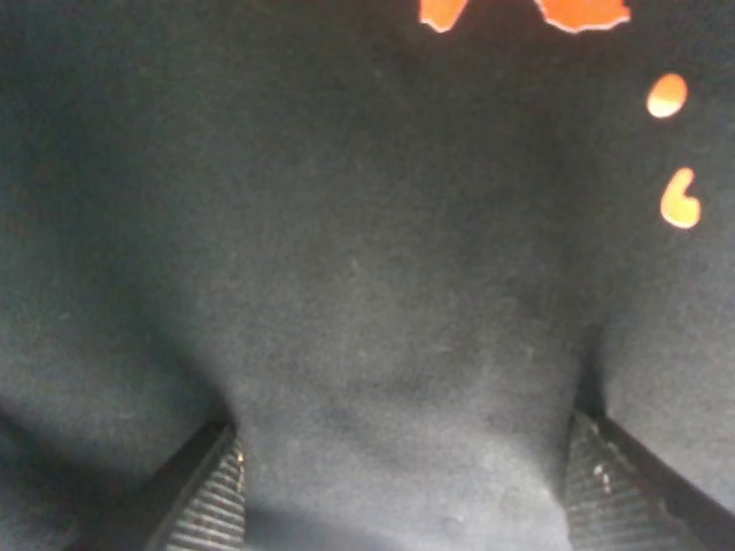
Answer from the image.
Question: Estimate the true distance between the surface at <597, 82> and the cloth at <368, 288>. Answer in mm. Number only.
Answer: 45

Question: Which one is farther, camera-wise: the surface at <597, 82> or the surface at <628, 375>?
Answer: surface at <628, 375>

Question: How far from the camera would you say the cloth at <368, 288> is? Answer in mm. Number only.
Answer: 110

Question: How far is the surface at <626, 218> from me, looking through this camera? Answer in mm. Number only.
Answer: 103

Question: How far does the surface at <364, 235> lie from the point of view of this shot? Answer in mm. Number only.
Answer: 107

